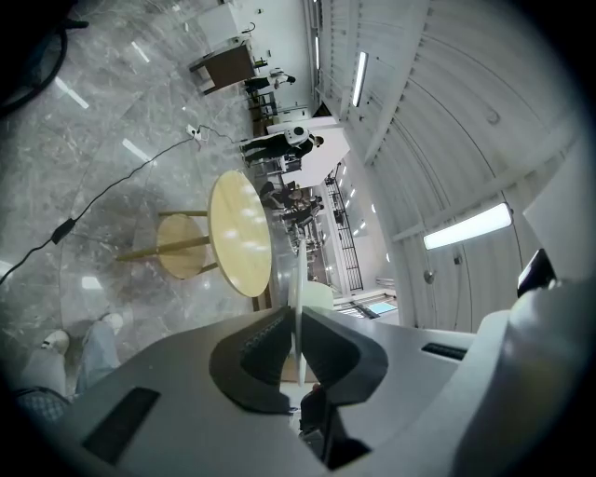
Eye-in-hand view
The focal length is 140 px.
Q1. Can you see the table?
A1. yep

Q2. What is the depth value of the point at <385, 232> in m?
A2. It's about 2.56 m away.

